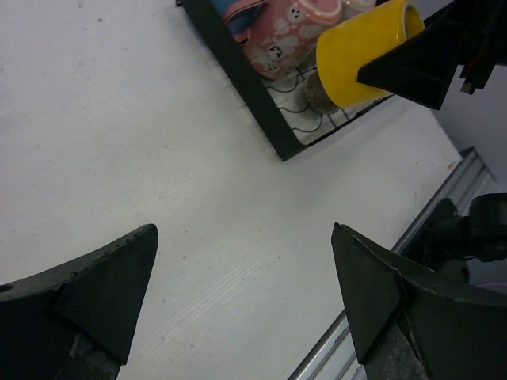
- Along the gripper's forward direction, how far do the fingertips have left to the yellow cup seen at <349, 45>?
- about 22 centimeters
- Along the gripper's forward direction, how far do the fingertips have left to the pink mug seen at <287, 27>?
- about 31 centimeters
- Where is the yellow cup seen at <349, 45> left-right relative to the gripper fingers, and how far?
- 10 centimeters right
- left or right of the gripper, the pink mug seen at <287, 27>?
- right
